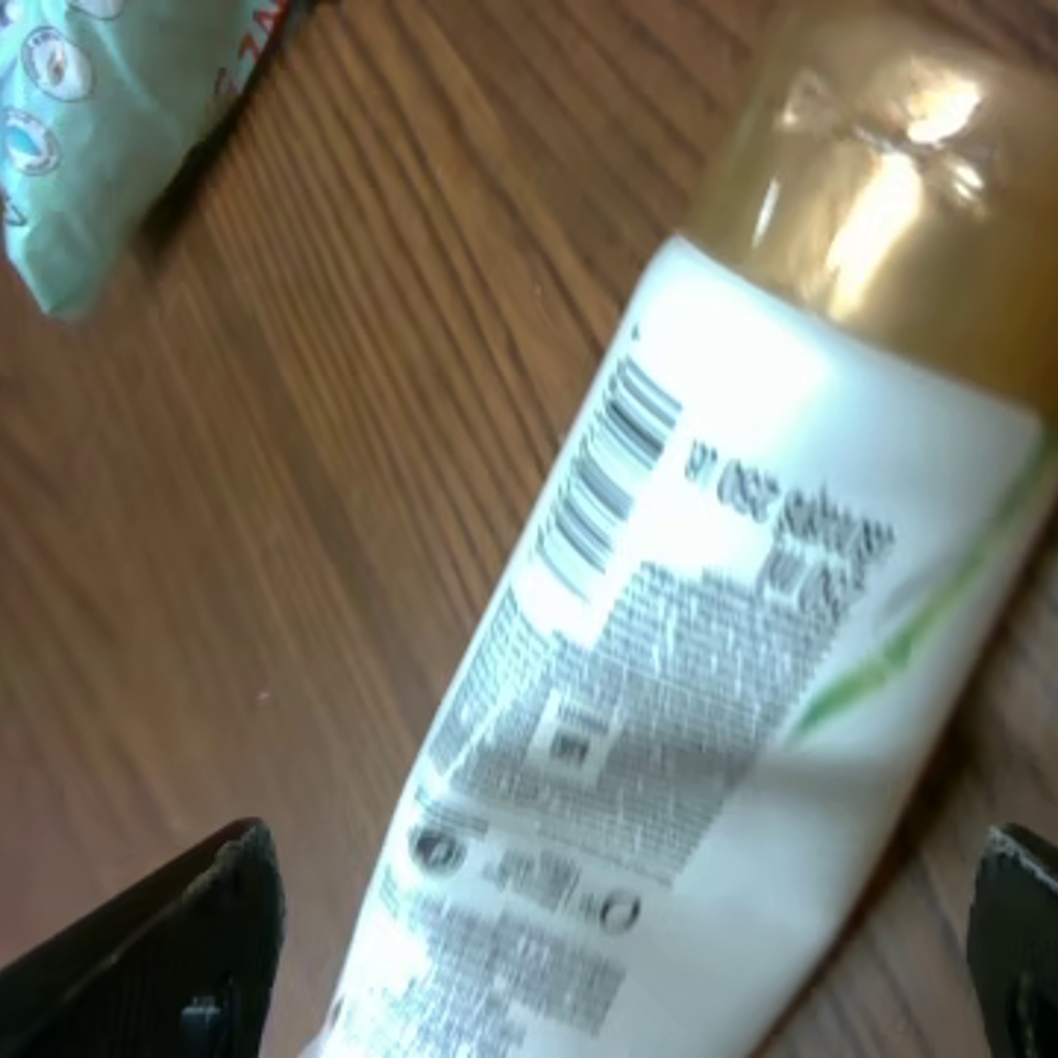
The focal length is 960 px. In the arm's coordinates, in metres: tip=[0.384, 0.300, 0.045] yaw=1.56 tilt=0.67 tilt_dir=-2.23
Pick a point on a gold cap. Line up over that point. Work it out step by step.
Gold cap: at (938, 195)
Where the gripper would land: (719, 810)
Offset right in the picture ≈ 0.027 m
Offset up in the picture ≈ 0.066 m
Picture right, in the arm's axes = (cos(yaw), sin(yaw)) = (cos(1.56), sin(1.56)) = (0.011, 1.000)
Picture up, in the arm's axes = (-sin(yaw), cos(yaw)) = (-1.000, 0.011)
Move = offset right × picture right + offset up × picture up = 0.027 × (0.011, 1.000) + 0.066 × (-1.000, 0.011) = (-0.066, 0.028) m
New position = tip + move = (0.384, 0.300) + (-0.066, 0.028) = (0.318, 0.328) m
Distance to move = √((-0.066)² + 0.028²) = 0.072 m
Lined up already (within 0.02 m)? 0.072 ≥ 0.02, so no
